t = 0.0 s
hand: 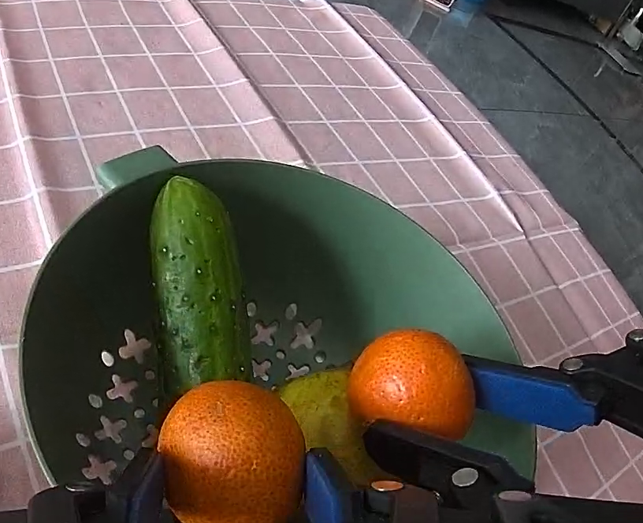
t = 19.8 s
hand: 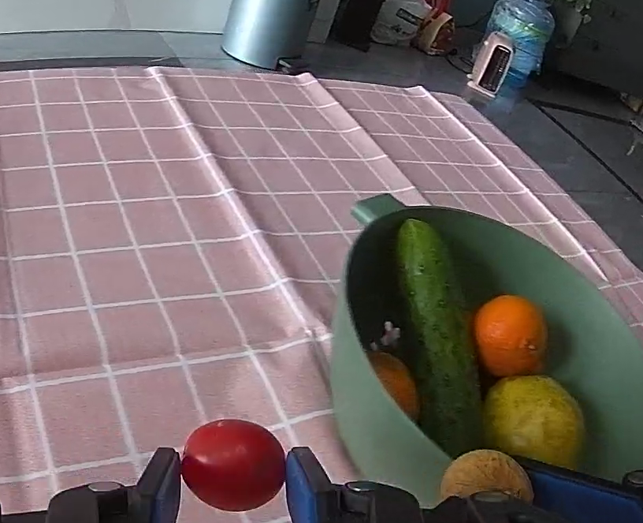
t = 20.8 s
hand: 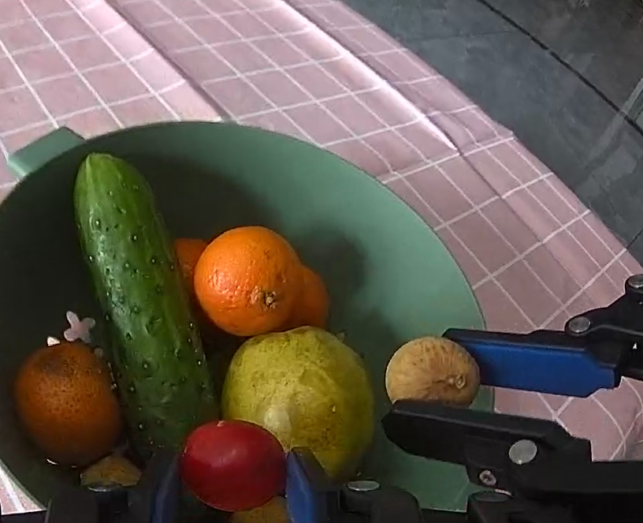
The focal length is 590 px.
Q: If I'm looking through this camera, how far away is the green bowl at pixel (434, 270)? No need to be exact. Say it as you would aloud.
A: Twenty-five centimetres
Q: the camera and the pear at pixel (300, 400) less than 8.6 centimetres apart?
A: Nope
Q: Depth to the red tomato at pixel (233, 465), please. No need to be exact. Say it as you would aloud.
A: Fourteen centimetres
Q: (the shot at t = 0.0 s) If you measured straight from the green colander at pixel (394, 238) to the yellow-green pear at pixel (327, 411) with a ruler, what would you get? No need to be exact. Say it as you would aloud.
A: Nine centimetres
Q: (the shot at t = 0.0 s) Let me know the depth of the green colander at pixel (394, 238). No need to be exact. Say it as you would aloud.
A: Twenty-seven centimetres
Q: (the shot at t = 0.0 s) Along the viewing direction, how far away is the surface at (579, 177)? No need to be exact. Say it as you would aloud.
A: One hundred sixty-one centimetres
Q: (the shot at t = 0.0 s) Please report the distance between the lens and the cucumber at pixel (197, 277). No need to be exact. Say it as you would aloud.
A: Twenty-one centimetres
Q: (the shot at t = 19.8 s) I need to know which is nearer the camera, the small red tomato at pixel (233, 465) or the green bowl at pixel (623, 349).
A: The small red tomato
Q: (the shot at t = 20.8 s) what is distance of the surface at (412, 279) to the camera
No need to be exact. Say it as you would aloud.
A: Twenty-six centimetres
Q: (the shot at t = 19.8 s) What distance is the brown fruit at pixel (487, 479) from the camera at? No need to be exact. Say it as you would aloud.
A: Fifteen centimetres
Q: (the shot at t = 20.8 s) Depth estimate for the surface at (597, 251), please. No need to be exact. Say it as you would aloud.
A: Forty-five centimetres
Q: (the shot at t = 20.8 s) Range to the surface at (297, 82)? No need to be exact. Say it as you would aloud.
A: Forty-five centimetres
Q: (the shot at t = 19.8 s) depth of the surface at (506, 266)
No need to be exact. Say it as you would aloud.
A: Thirty-six centimetres
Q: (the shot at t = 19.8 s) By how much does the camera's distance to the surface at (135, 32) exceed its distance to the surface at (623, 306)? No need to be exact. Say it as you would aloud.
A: One hundred ten centimetres
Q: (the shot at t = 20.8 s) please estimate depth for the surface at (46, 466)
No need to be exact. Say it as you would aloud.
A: Eighteen centimetres
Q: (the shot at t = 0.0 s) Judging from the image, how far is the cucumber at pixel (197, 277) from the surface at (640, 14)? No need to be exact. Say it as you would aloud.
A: Four hundred twelve centimetres
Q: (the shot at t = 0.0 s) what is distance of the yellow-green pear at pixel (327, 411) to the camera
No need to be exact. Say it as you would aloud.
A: Twenty-two centimetres
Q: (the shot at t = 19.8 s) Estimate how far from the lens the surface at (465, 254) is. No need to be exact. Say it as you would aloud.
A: Thirty-five centimetres
